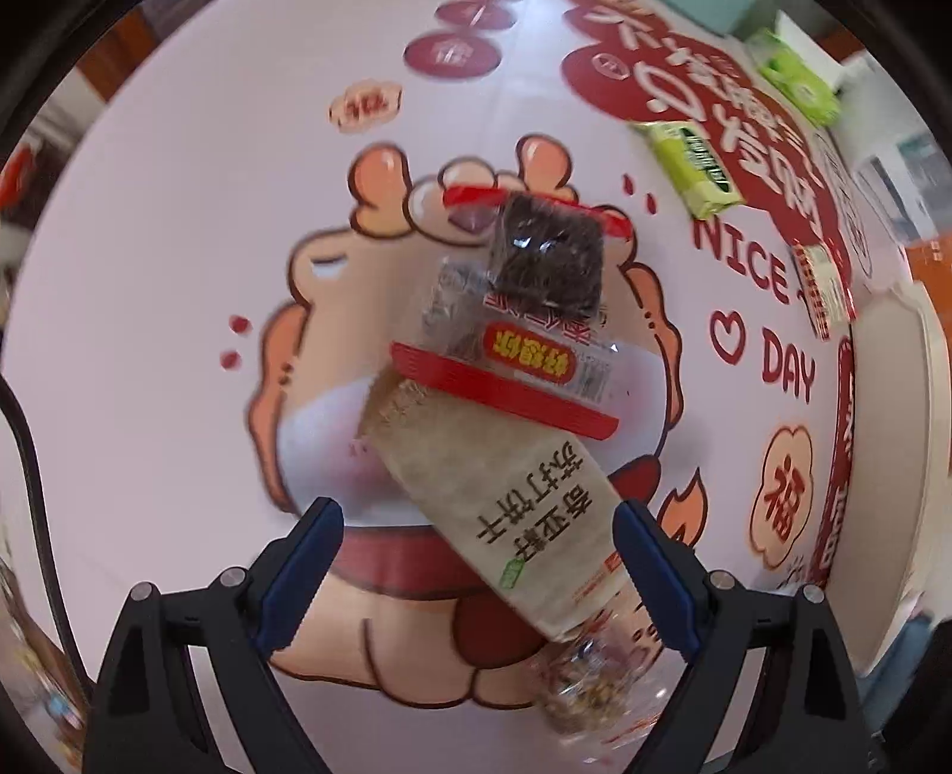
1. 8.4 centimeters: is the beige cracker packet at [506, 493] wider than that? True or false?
false
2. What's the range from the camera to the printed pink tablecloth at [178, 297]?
Approximately 11.5 centimeters.
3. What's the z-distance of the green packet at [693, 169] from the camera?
Depth: 13.4 centimeters.
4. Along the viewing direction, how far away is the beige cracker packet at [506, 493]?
Somewhere near 11.8 centimeters.
